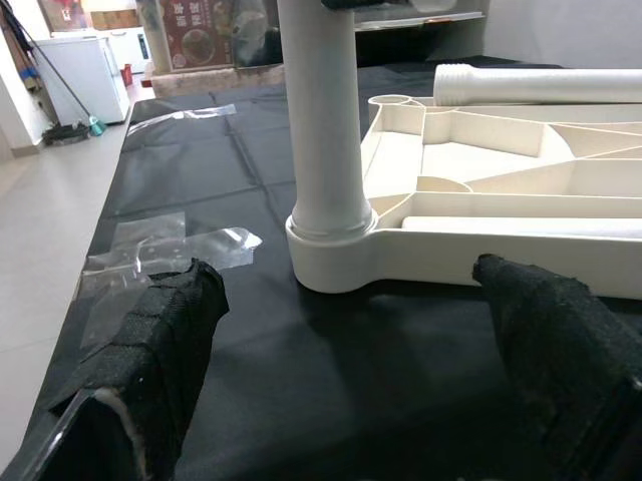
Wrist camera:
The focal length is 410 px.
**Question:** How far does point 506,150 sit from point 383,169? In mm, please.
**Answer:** 136

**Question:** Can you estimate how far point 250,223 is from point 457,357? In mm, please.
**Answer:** 191

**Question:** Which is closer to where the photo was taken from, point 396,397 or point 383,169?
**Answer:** point 396,397

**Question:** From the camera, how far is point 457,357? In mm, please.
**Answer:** 194

